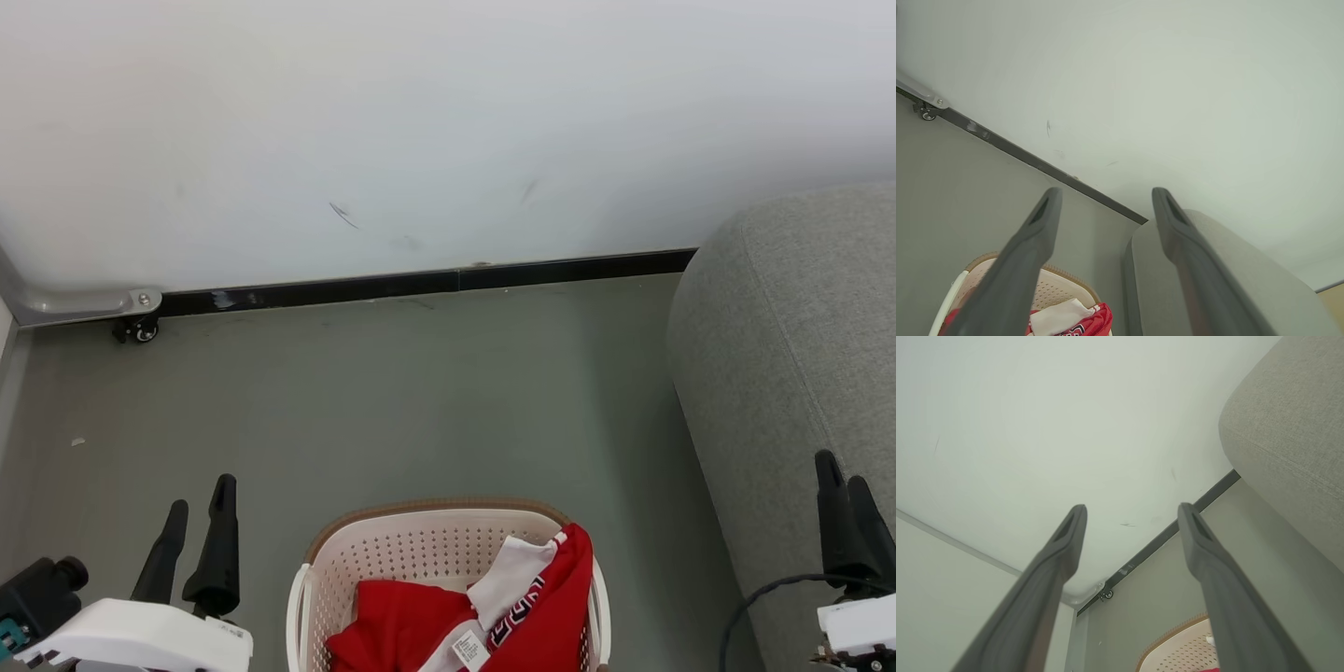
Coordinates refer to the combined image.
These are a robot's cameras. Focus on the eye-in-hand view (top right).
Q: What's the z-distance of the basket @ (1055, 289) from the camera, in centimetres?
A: I'd say 49.7 centimetres.
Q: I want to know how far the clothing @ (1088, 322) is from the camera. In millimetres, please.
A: Roughly 440 millimetres.
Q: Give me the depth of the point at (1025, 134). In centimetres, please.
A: Roughly 79.6 centimetres from the viewpoint.
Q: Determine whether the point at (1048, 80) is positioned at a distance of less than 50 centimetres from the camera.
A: No
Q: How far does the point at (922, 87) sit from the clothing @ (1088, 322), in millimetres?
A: It comes to 796 millimetres.
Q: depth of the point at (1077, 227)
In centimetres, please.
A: 82.4 centimetres.
